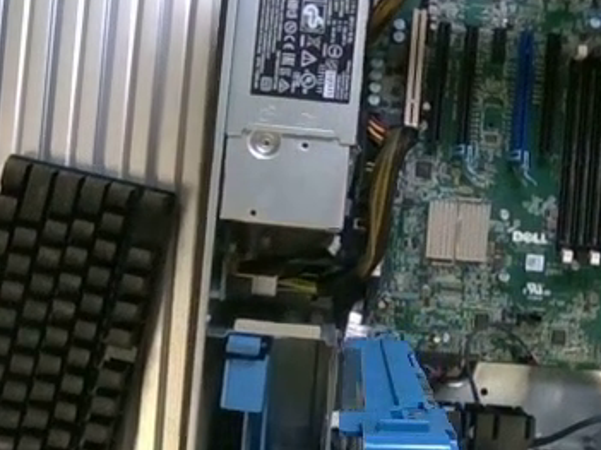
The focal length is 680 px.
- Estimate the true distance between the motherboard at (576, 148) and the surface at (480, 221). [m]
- approx. 0.092 m
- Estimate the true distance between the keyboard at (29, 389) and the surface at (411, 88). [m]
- approx. 0.342 m
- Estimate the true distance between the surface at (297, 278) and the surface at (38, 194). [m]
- approx. 0.200 m
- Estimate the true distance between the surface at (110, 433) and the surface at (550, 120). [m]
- approx. 0.384 m
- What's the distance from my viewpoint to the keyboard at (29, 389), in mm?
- approx. 484 mm
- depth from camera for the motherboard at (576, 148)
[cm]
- approx. 48.4 cm
